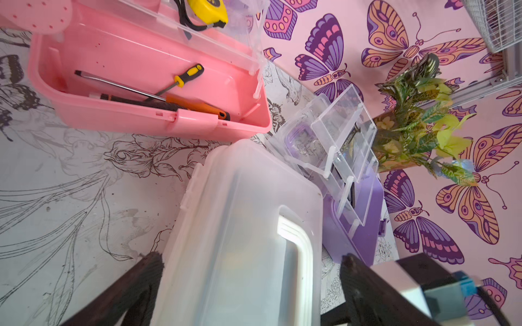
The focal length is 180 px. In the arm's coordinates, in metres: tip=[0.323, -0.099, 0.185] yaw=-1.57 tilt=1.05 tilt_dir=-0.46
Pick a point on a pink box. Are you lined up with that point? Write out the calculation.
Pink box: at (141, 57)
Where the gripper would land if it went straight down: (165, 254)
Offset right in the image ≈ -0.081 m
Offset up in the image ≈ 0.250 m
Image right, in the arm's axes = (cos(yaw), sin(yaw)) = (cos(-1.57), sin(-1.57)) = (0.001, -1.000)
Image up, in the arm's axes = (-sin(yaw), cos(yaw)) = (1.000, 0.001)
Move = offset right × image right + offset up × image up = -0.081 × (0.001, -1.000) + 0.250 × (1.000, 0.001) = (0.250, 0.081) m
New position = tip + move = (0.323, -0.099) + (0.250, 0.081) = (0.573, -0.018) m
Distance to move = √(0.250² + 0.081²) = 0.263 m
Lined up (within 0.02 m)? 0.263 ≥ 0.02, so no
